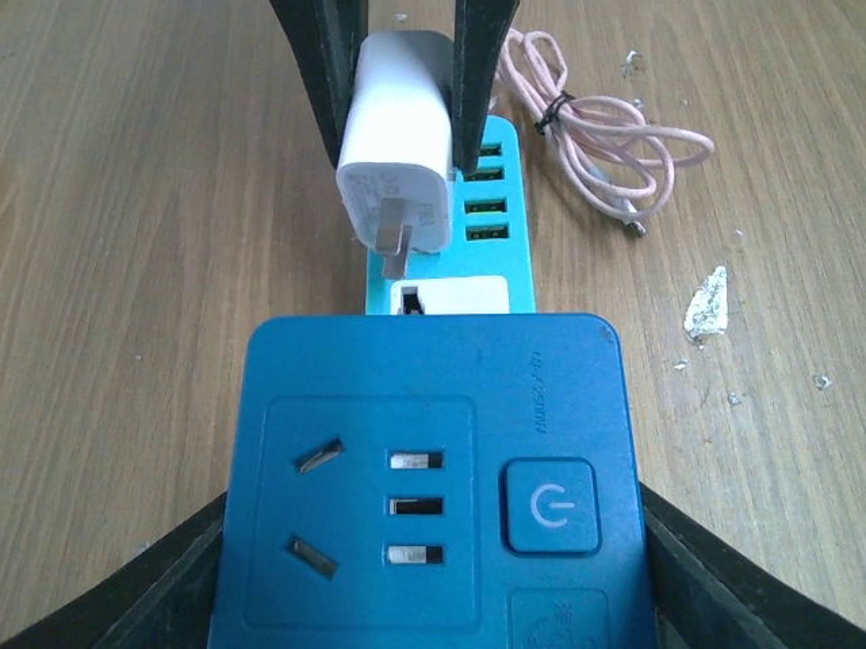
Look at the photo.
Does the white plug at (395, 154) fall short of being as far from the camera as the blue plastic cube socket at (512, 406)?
no
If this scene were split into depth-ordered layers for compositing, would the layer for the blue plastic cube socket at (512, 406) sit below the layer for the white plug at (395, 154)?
no
